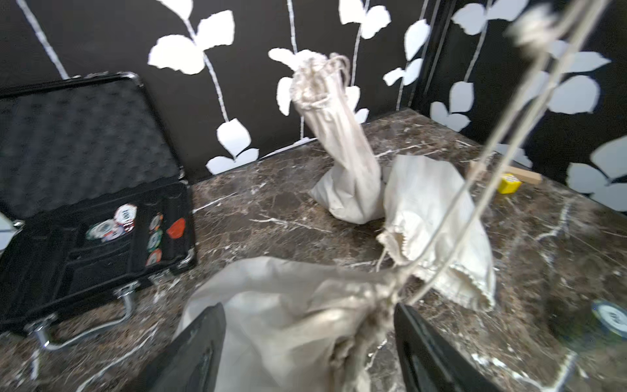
Follow the gripper's pointing line: does it get within 2 cm of the drawstring at pixel column 393, row 288? True or false?
false
Range to the drawstring at pixel column 393, row 288 (centimetres)?
11.3 cm
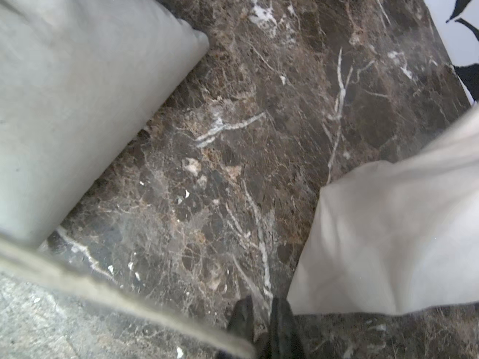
Range to the drawstring at pixel column 83, row 278 (centimetres)?
17.5 cm
